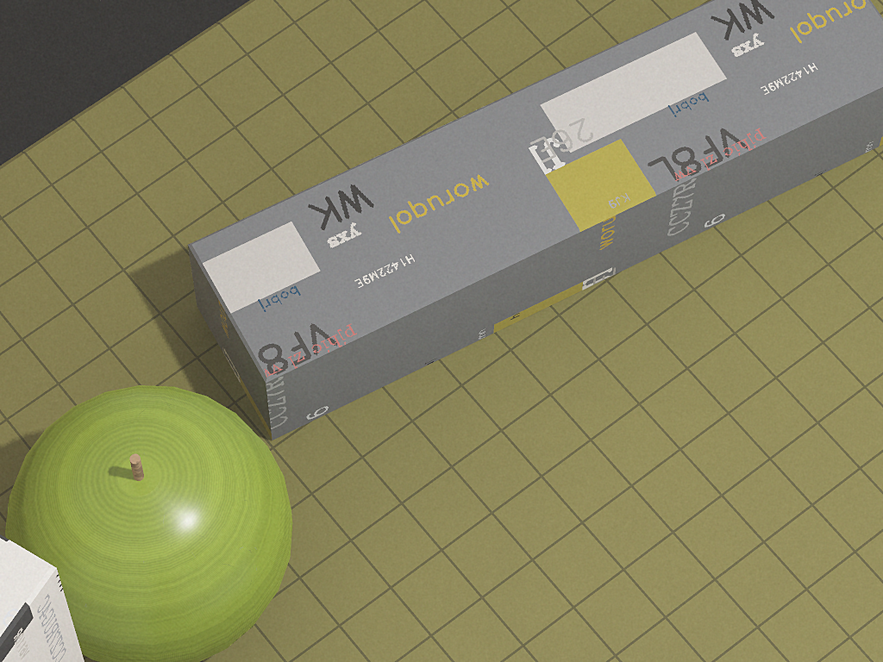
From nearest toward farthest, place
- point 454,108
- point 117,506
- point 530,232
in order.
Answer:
point 117,506, point 530,232, point 454,108

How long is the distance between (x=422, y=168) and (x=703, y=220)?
0.079m

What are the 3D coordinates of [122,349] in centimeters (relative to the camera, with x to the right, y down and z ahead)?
(-8.3, 0.5, 80.9)

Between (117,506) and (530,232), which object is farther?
(530,232)

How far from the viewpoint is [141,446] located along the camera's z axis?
0.728m

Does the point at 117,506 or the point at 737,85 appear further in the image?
the point at 737,85

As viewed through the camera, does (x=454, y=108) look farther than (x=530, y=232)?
Yes

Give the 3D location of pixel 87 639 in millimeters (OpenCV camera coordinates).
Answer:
(-84, 73, 733)

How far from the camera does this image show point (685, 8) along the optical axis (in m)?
0.855

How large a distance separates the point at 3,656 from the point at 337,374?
240 millimetres

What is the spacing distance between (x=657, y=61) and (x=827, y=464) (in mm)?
113

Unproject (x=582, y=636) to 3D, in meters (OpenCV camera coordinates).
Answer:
(0.035, 0.076, 0.775)

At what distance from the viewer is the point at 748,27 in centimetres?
80.9

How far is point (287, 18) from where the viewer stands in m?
0.853

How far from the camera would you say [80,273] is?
2.685 ft

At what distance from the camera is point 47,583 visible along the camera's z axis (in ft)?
1.822

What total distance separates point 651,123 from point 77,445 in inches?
6.85

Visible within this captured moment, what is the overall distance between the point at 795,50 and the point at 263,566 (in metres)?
0.199

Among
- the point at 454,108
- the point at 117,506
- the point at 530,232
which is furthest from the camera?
the point at 454,108

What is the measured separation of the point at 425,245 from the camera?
0.781 meters

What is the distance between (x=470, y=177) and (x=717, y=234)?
76mm

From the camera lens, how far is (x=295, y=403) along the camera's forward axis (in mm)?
785

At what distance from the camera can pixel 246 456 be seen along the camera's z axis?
2.418ft
